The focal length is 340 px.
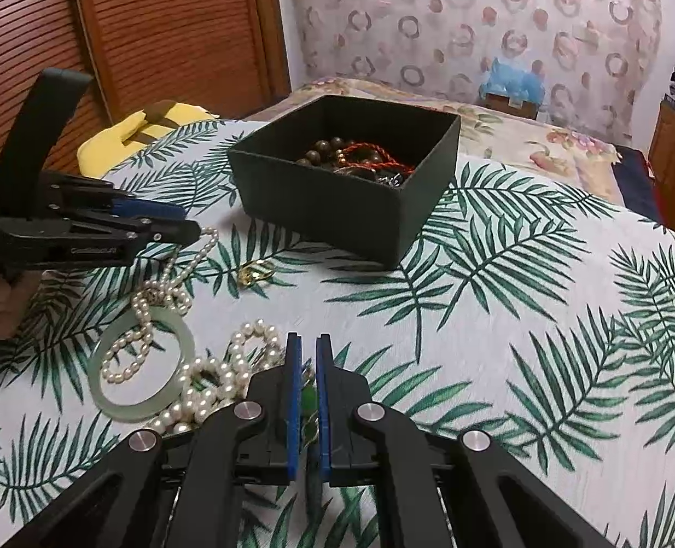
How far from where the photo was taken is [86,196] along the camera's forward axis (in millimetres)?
185

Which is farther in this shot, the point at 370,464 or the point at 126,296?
the point at 126,296

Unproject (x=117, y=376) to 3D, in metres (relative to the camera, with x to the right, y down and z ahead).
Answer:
(-0.121, 0.059, 0.152)

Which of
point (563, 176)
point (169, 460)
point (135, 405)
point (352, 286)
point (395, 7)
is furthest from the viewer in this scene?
point (395, 7)

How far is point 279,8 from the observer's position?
165.8cm

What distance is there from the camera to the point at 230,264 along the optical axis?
213mm

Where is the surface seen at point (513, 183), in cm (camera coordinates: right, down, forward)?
(15.5, -7.6, 25.7)

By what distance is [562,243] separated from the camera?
20.6 centimetres

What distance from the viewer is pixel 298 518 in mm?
110

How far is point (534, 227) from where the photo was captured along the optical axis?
0.220 m

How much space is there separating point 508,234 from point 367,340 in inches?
5.13

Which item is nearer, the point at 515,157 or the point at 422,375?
the point at 422,375

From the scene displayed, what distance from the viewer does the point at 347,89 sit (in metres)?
1.245

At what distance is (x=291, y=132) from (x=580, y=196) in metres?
0.262

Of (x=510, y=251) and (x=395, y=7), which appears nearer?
(x=510, y=251)

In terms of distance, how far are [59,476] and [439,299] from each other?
0.235 m

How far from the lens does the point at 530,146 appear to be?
930mm

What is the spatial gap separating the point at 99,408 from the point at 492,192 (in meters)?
0.313

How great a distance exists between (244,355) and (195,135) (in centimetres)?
34.8

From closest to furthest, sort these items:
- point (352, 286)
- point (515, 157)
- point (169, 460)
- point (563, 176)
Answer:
point (169, 460) → point (352, 286) → point (563, 176) → point (515, 157)

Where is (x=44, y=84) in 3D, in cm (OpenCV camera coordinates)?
(-13.0, -8.5, 8.9)

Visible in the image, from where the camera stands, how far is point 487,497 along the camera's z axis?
0.051m

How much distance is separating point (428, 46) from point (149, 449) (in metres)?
2.152
